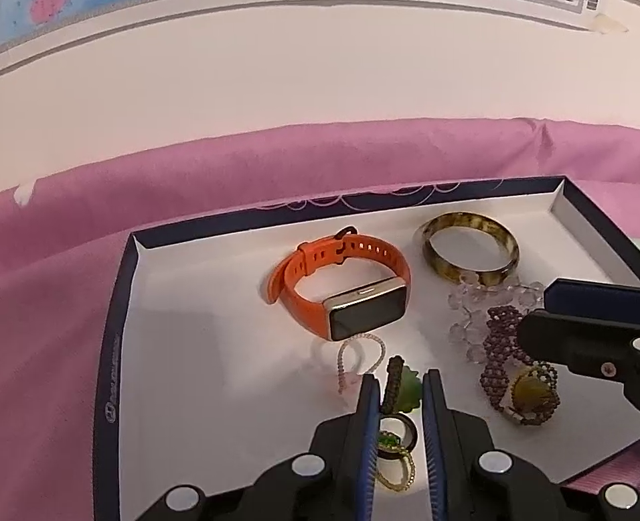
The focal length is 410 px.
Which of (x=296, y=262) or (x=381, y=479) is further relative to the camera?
(x=296, y=262)

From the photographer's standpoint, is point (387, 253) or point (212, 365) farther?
point (387, 253)

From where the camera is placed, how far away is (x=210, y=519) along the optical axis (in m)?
0.07

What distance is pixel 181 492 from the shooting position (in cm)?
7.1

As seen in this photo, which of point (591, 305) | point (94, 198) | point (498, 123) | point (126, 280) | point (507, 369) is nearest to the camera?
point (591, 305)

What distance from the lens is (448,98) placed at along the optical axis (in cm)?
30.0

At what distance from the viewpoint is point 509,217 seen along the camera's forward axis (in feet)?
0.87

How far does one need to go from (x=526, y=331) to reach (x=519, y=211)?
0.17 meters

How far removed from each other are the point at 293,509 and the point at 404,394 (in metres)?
0.06

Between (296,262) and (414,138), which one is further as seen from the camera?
(414,138)

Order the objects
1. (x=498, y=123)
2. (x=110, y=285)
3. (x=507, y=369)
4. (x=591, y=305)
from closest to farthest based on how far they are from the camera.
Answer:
(x=591, y=305), (x=507, y=369), (x=110, y=285), (x=498, y=123)

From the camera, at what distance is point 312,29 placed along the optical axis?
25.4cm

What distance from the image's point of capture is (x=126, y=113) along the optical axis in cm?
26.6

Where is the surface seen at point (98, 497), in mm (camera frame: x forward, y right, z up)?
(116, -85, -82)

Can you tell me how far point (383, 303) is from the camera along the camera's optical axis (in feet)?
0.63

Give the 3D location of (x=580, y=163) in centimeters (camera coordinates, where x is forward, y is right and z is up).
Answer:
(32.3, 24.0, 9.5)

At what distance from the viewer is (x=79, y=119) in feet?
0.84

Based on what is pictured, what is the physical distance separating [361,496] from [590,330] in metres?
0.09

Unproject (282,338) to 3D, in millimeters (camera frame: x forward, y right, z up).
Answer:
(200, -19, -38)

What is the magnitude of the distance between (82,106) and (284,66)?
15.3 centimetres

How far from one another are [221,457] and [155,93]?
23.8 cm

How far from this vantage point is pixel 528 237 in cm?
25.2

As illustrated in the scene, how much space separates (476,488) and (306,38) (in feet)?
0.91
